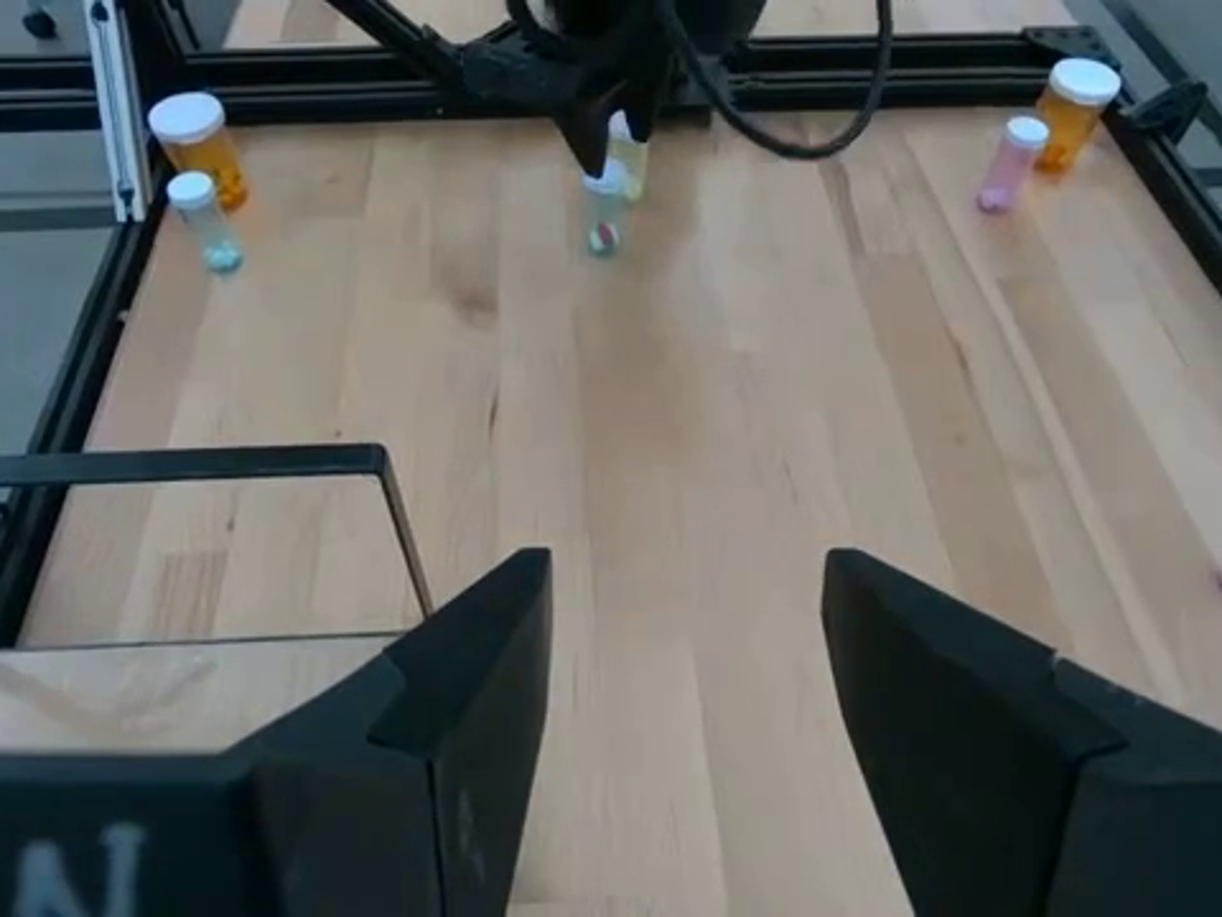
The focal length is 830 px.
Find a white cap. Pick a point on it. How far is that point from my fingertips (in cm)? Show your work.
Where the fingertips would meet: pixel (686, 594), depth ≈ 10.9 cm
White cap: pixel (1083, 80), depth ≈ 57.0 cm
Forward = object depth − fingertip depth = 57.0 − 10.9 = 46.1 cm
Right of the fingertips ≈ 32.1 cm
Down from the fingertips ≈ -27.7 cm
Straight-line distance = √(forward² + right² + down²) = √(46.1² + 32.1² + (-27.7)²) = 62.6 cm
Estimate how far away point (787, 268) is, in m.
0.555
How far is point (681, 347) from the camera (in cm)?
51.4
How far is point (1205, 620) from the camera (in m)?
0.417
